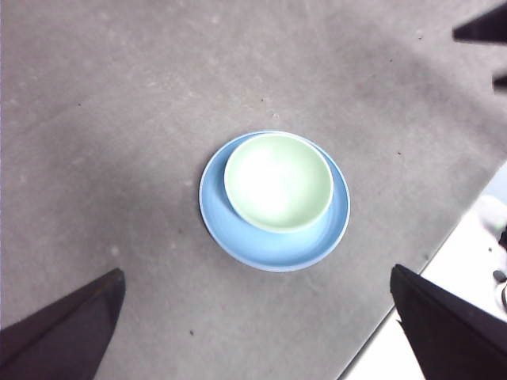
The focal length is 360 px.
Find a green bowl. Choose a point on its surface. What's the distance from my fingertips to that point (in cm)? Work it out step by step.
Where the fingertips would meet: pixel (262, 276), depth ≈ 12.3 cm
Green bowl: pixel (277, 177), depth ≈ 50.1 cm
Ahead = object depth − fingertip depth = 50.1 − 12.3 = 37.8 cm
Right of the fingertips ≈ 2.4 cm
Down from the fingertips ≈ -4.7 cm
Distance = √(ahead² + right² + down²) = √(37.8² + 2.4² + (-4.7)²) = 38.2 cm
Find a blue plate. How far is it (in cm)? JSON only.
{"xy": [263, 249], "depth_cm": 46.1}
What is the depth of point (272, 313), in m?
0.44
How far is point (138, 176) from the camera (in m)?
0.49
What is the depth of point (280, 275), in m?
0.46
